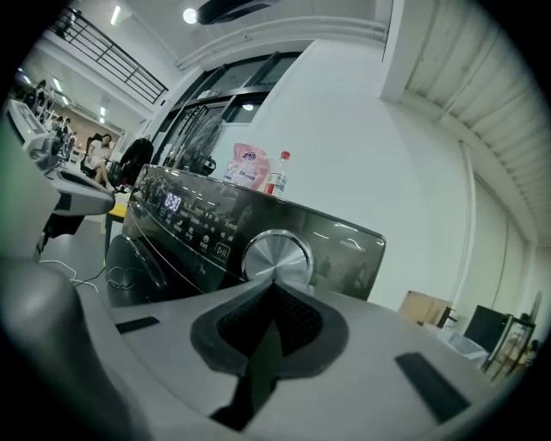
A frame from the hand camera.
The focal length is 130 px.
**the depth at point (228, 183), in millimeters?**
156 millimeters.

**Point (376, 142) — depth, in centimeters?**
79.3 centimeters.

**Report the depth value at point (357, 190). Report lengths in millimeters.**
802 millimeters.

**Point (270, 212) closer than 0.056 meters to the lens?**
No.

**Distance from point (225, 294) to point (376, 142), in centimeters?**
127.4 centimeters.

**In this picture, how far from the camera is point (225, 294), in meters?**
0.073 meters.

